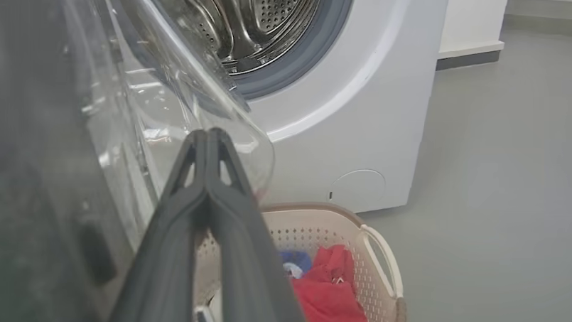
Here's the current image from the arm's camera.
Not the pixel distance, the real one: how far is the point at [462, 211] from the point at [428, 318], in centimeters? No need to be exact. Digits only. 26
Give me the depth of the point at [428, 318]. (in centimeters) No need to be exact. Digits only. 62
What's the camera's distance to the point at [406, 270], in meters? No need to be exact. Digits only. 0.68
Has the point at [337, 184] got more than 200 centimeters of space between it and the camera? Nope
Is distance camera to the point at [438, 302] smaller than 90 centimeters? Yep
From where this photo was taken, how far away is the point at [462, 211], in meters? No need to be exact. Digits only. 0.79
